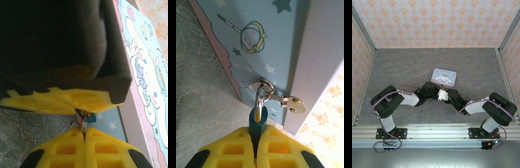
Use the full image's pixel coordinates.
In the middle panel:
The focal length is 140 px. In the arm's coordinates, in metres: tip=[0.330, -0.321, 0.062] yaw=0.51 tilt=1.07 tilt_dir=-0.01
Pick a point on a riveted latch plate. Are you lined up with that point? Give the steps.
Riveted latch plate: pixel (294, 104)
Spot straight below the gripper: (203, 102)
Error right in the picture ≈ 0.025 m
Error up in the picture ≈ 0.017 m
Picture right, in the arm's axes = (cos(yaw), sin(yaw)) = (cos(0.51), sin(0.51)) = (0.873, 0.488)
Picture up, in the arm's axes = (-sin(yaw), cos(yaw)) = (-0.488, 0.873)
Move = error right * picture right + error up * picture up = 0.025 * (0.873, 0.488) + 0.017 * (-0.488, 0.873) = (0.014, 0.027) m
Goal = tip + move = (0.330, -0.321) + (0.014, 0.027) = (0.344, -0.294) m
Distance to move = sqrt(0.014^2 + 0.027^2) = 0.030 m
Lined up (within 0.02 m)? 0.030 >= 0.02, so no
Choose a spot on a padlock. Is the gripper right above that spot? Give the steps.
Padlock: pixel (258, 120)
Spot straight below the gripper: (203, 102)
Error right in the picture ≈ 0.004 m
Error up in the picture ≈ 0.019 m, ignoring height (the point only appears below the landing spot because of the viewpoint)
Picture right, in the arm's axes = (cos(yaw), sin(yaw)) = (cos(0.51), sin(0.51)) = (0.873, 0.488)
Picture up, in the arm's axes = (-sin(yaw), cos(yaw)) = (-0.488, 0.873)
Move = error right * picture right + error up * picture up = 0.004 * (0.873, 0.488) + 0.019 * (-0.488, 0.873) = (-0.006, 0.019) m
Goal = tip + move = (0.330, -0.321) + (-0.006, 0.019) = (0.324, -0.302) m
Distance to move = sqrt((-0.006)^2 + 0.019^2) = 0.01992 m
Lined up (within 0.02 m)? 0.01992 < 0.02, so yes
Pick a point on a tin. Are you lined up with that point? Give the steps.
Tin: pixel (248, 21)
Spot straight below the gripper: (203, 102)
Error right in the picture ≈ 0.021 m
Error up in the picture ≈ 0.066 m
Picture right, in the arm's axes = (cos(yaw), sin(yaw)) = (cos(0.51), sin(0.51)) = (0.873, 0.488)
Picture up, in the arm's axes = (-sin(yaw), cos(yaw)) = (-0.488, 0.873)
Move = error right * picture right + error up * picture up = 0.021 * (0.873, 0.488) + 0.066 * (-0.488, 0.873) = (-0.014, 0.068) m
Goal = tip + move = (0.330, -0.321) + (-0.014, 0.068) = (0.316, -0.253) m
Distance to move = sqrt((-0.014)^2 + 0.068^2) = 0.069 m
Lined up (within 0.02 m)? 0.069 >= 0.02, so no
